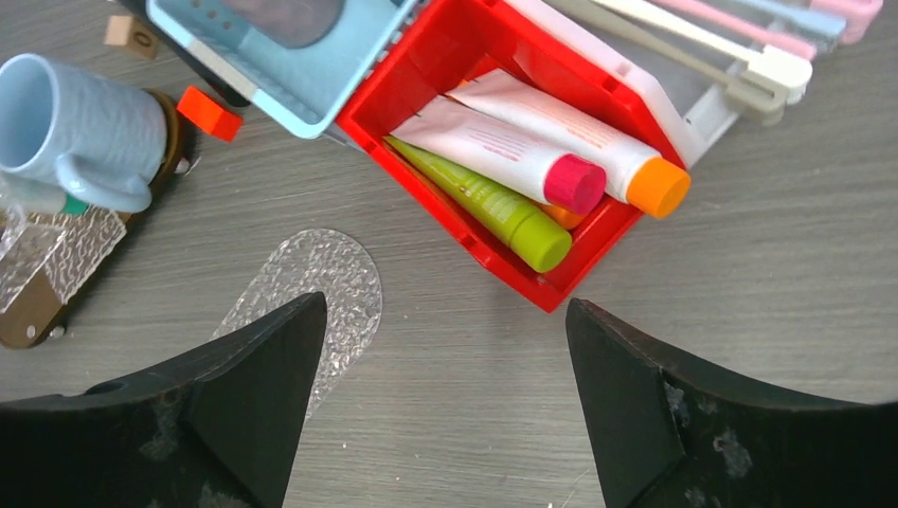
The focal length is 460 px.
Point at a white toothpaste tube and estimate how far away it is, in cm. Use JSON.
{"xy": [522, 161], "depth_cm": 24.2}
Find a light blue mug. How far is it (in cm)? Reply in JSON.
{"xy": [83, 122], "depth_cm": 34.2}
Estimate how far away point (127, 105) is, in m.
0.38
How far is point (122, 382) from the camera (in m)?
0.08
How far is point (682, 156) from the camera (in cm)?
26.1
